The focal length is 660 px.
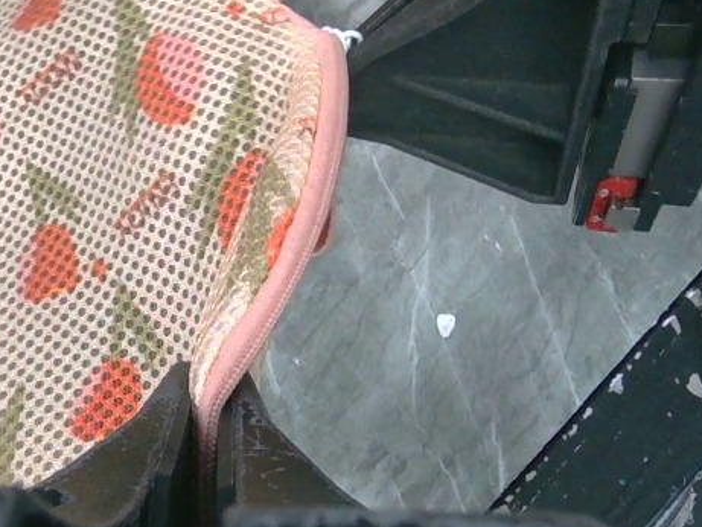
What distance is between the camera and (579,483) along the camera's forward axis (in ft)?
1.020

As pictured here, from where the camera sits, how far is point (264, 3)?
17.6cm

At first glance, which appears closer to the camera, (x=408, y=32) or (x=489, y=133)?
(x=408, y=32)

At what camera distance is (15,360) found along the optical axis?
6.08 inches

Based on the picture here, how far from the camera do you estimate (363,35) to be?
0.180m

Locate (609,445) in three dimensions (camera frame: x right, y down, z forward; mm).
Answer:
(116, 84, 318)

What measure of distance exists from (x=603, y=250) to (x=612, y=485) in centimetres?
10.7

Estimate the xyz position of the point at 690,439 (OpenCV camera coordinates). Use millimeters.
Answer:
(156, 83, 331)

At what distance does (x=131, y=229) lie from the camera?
0.163 metres

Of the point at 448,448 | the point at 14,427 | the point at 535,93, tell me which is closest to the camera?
the point at 14,427

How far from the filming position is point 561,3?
146mm

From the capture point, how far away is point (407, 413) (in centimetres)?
28.9

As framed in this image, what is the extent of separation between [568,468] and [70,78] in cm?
26.3

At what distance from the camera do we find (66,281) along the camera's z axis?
0.161m

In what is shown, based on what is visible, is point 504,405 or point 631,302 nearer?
point 504,405

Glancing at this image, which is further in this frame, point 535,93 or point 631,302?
point 631,302

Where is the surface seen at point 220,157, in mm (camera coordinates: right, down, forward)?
(-33, -26, 162)

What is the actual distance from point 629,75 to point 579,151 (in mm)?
28

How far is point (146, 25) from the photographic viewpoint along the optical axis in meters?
0.177

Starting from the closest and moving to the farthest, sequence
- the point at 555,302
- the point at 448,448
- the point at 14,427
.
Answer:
the point at 14,427 < the point at 448,448 < the point at 555,302

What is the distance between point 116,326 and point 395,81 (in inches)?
3.78

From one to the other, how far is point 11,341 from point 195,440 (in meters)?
0.081

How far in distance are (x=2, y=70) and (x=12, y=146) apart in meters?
0.024
